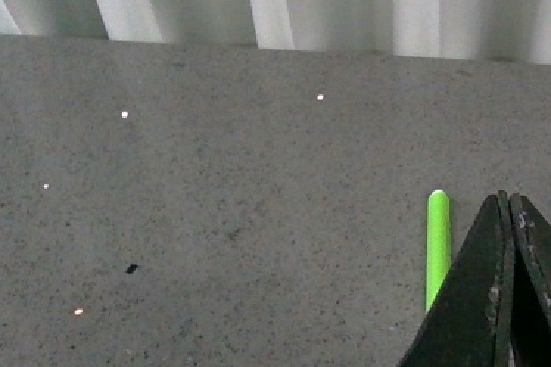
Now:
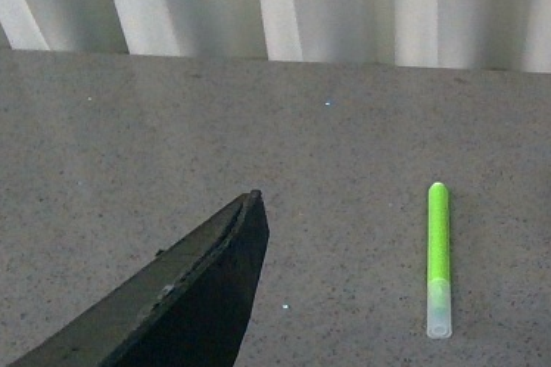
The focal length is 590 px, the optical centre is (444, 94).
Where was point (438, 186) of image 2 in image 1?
[438, 194]
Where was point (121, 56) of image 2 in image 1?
[99, 42]
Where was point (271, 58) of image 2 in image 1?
[261, 45]
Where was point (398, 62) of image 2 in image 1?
[397, 51]
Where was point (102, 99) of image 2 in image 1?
[76, 90]
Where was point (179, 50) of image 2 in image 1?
[161, 35]
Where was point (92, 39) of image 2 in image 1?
[69, 23]
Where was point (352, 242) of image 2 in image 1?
[344, 257]
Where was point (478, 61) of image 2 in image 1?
[482, 50]
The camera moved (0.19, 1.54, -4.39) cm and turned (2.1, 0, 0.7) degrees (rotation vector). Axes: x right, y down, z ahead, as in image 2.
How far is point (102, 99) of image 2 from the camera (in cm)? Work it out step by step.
Match in image 1: (76, 90)
Lens distortion: small
Corrected for the turn = (76, 90) rotated by (-2.1, 0, -0.7) degrees = (76, 116)
Parallax in x = 76 - 102 = -26 px
Pixels from centre = 76 - 444 = -368 px
Depth = (focal length × move right - pixels from centre × move ahead) / parallax = (590 × 0.19 - (-368) × (-4.39)) / (-26) = (112.1 - 1615.52) / (-26) = -1503.42 / (-26) = 57.8 cm
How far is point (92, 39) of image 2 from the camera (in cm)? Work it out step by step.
Match in image 1: (69, 23)
Lens distortion: small
Corrected for the turn = (69, 23) rotated by (-2.1, 0, -0.7) degrees = (70, 49)
Parallax in x = 70 - 92 = -22 px
Pixels from centre = 70 - 444 = -374 px
Depth = (focal length × move right - pixels from centre × move ahead) / parallax = (590 × 0.19 - (-374) × (-4.39)) / (-22) = (112.1 - 1641.86) / (-22) = -1529.76 / (-22) = 69.5 cm
